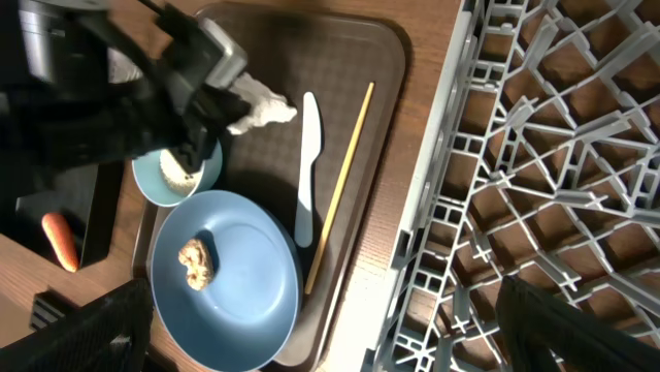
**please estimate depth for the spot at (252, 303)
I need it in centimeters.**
40 cm

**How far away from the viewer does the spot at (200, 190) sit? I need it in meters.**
0.39 m

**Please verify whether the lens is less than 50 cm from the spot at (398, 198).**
Yes

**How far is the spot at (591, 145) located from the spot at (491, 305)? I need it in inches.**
10 in

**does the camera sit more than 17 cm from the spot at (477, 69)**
Yes

